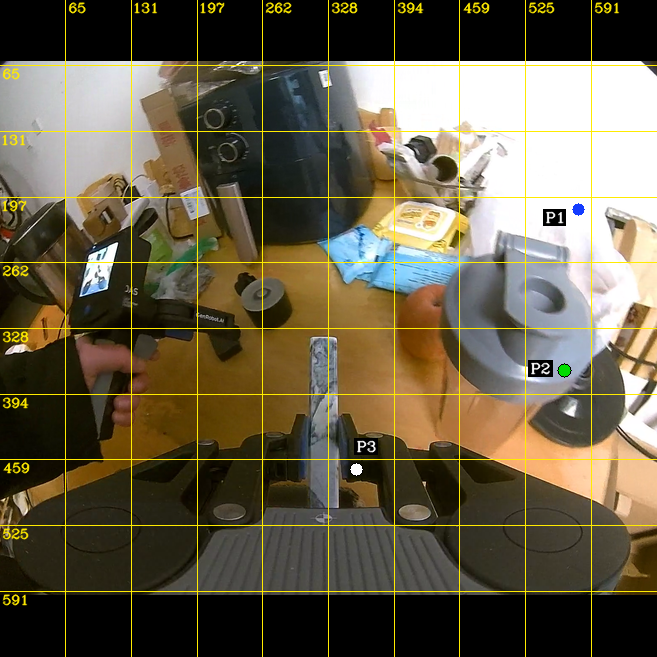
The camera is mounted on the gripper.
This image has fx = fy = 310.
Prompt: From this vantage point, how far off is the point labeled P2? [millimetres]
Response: 115 millimetres

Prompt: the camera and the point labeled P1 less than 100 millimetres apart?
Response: no

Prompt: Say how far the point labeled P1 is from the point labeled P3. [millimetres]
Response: 374 millimetres

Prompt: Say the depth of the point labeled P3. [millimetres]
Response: 90 millimetres

